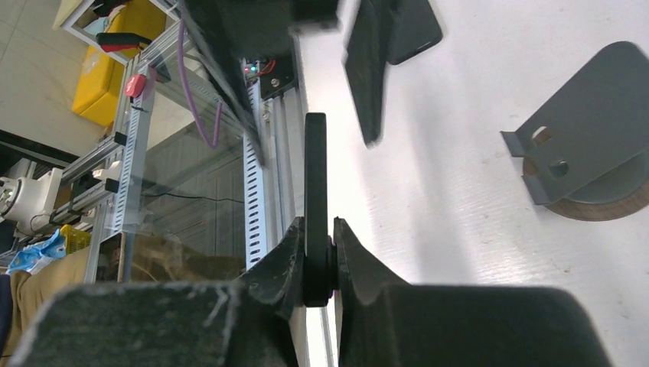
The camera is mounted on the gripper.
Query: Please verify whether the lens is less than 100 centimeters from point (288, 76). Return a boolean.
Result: True
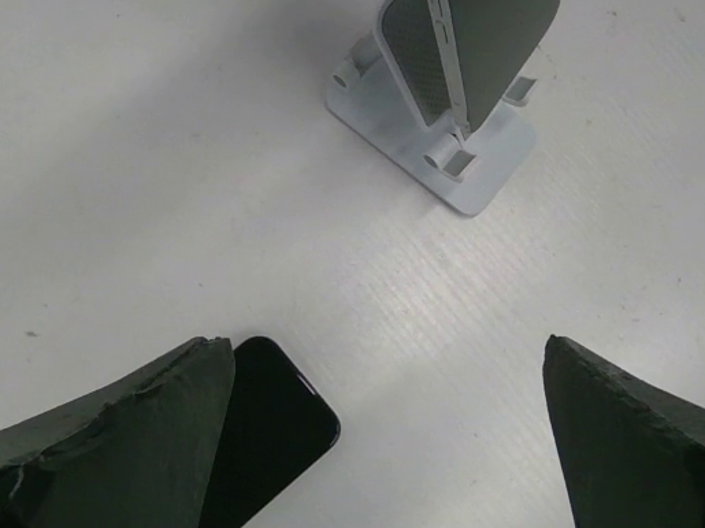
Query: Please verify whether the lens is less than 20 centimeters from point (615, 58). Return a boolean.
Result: False
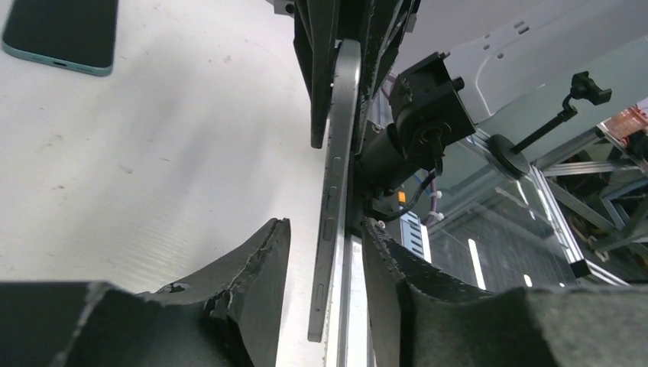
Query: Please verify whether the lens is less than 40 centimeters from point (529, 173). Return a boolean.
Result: False
